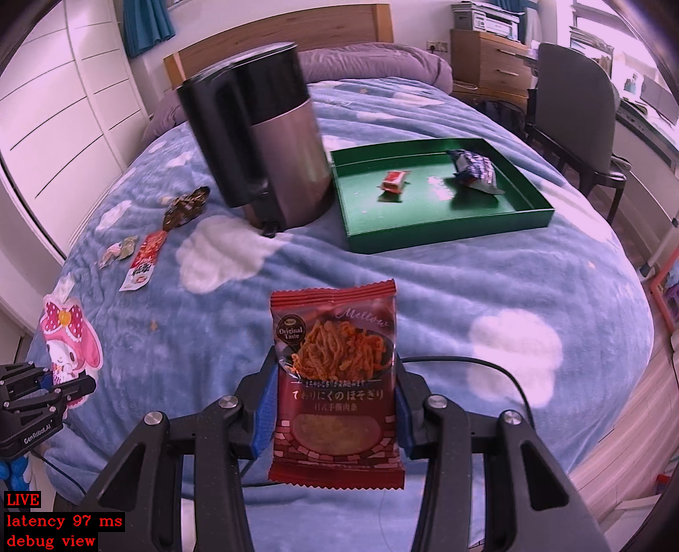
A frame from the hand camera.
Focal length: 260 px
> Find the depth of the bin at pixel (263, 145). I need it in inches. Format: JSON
{"result_in": 9.8}
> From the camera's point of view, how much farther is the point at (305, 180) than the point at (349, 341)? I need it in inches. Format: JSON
{"result_in": 8.3}
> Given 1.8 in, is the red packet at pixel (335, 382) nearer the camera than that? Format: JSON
{"result": false}
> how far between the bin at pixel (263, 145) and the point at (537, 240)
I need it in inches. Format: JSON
{"result_in": 14.0}
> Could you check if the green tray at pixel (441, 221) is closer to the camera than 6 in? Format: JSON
{"result": false}
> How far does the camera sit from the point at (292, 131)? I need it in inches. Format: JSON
{"result_in": 10.0}
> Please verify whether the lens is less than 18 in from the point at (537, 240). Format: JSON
{"result": true}
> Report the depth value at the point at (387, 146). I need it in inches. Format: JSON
{"result_in": 15.7}
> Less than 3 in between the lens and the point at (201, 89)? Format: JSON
{"result": false}
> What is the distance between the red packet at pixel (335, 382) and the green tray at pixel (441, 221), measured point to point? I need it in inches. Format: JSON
{"result_in": 9.3}
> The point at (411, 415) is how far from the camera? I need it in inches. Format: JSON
{"result_in": 2.9}
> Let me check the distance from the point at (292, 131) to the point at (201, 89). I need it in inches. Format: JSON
{"result_in": 4.8}
